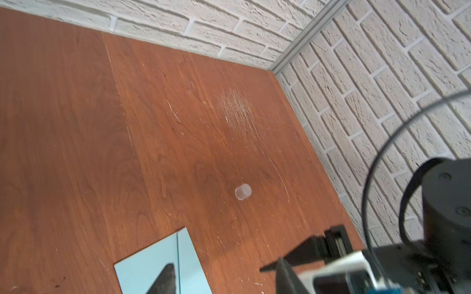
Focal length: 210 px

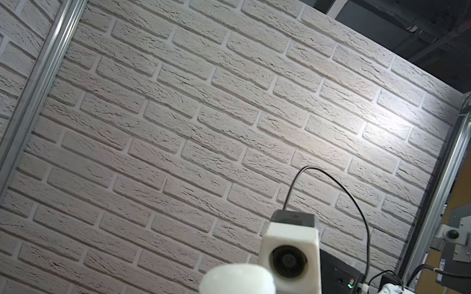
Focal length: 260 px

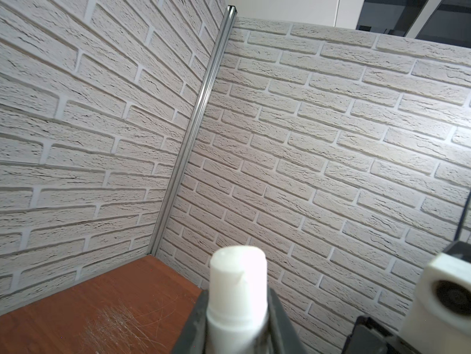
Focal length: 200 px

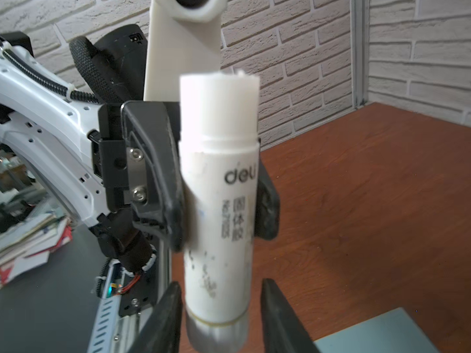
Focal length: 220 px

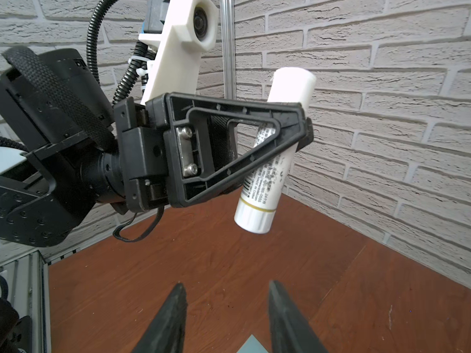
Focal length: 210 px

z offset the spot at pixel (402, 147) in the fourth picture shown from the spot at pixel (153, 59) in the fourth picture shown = 40.2 cm.
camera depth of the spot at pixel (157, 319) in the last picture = 7.0 cm.
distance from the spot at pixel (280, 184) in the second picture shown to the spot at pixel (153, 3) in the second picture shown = 52.8 cm.
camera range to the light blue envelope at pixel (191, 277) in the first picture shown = 31.9 cm.
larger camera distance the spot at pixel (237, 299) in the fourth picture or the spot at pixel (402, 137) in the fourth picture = The spot at pixel (402, 137) in the fourth picture.
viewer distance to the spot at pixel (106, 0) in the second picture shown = 69.6 cm.
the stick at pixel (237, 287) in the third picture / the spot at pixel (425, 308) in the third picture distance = 14.0 cm.
